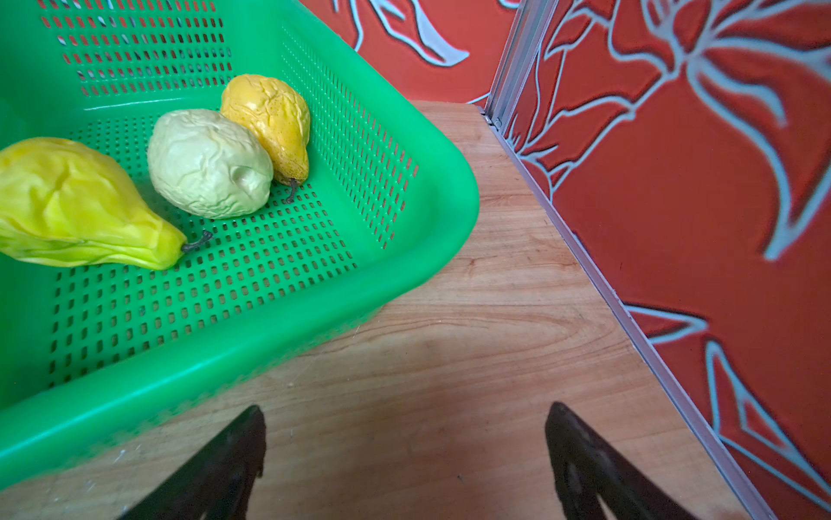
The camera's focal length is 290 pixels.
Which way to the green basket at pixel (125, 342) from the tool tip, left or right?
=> left
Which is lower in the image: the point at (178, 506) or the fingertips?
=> The point at (178, 506).
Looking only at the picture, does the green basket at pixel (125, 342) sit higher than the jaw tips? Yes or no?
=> Yes.
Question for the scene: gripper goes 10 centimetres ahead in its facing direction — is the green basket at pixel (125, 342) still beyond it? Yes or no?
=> No.
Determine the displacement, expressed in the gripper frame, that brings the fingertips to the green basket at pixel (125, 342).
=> Left: 15.5 centimetres; down: 2.4 centimetres; forward: 5.8 centimetres.
